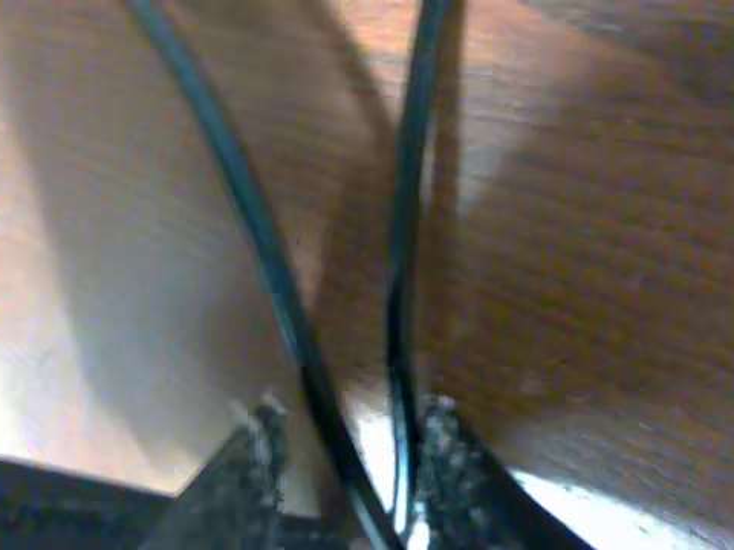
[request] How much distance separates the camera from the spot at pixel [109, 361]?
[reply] 14.3 cm.
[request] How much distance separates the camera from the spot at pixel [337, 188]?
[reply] 9.3 cm.
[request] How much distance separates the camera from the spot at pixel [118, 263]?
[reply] 12.9 cm.
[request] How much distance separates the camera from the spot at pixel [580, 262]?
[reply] 7.7 cm.
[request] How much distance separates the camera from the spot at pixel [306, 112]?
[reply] 9.2 cm.
